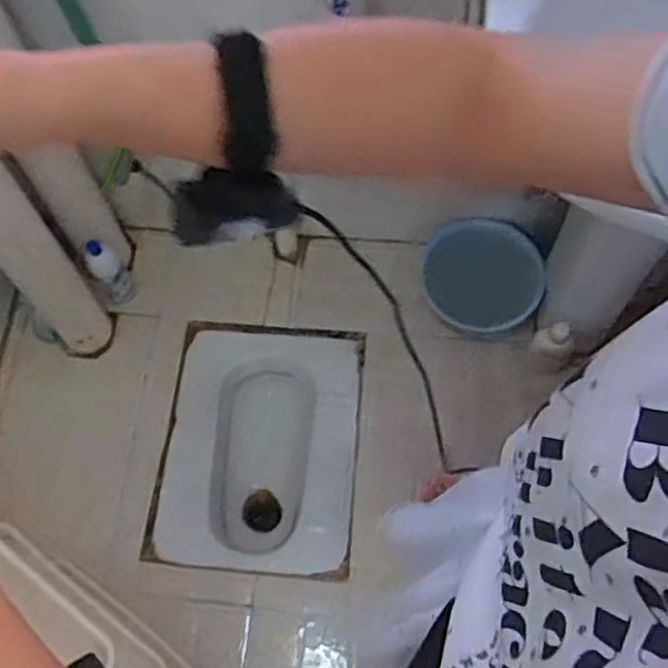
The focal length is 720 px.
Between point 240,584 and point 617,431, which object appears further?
point 240,584

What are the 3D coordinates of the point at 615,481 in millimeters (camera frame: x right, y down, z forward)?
(118, 63, 307)

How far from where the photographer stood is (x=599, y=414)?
1.073 ft

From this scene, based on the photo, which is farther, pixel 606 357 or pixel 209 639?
pixel 209 639

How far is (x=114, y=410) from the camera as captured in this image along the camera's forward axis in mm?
1507

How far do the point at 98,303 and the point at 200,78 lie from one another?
125.4cm

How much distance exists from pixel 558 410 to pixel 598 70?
17.4 cm

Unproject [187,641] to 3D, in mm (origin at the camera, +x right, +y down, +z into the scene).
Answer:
(-281, 588, 1344)

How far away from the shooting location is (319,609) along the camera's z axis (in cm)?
136.7

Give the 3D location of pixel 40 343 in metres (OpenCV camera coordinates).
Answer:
(-0.628, 0.021, 1.511)

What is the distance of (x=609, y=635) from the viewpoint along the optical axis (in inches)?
12.07

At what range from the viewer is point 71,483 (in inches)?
55.04

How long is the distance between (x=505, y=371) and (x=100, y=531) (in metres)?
0.890

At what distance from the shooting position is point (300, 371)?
159.7 centimetres

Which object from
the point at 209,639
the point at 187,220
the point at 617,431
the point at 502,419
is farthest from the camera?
the point at 502,419

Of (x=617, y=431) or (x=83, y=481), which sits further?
(x=83, y=481)

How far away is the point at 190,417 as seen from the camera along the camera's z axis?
5.095ft

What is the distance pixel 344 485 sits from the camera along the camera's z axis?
1.478 m

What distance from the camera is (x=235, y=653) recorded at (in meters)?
1.335

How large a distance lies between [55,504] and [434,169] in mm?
1208

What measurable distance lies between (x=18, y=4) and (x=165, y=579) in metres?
1.030

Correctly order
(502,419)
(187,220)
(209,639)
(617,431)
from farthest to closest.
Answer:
(502,419) → (209,639) → (187,220) → (617,431)

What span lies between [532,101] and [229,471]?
1.304 m
